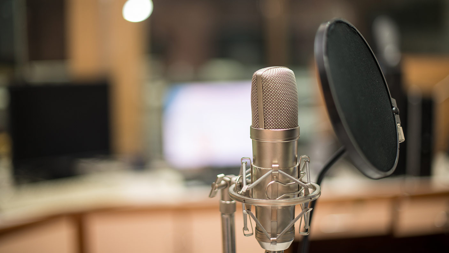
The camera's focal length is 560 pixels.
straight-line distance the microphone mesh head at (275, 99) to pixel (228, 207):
156mm
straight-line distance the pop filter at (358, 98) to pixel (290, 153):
111mm
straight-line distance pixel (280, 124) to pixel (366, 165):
132mm
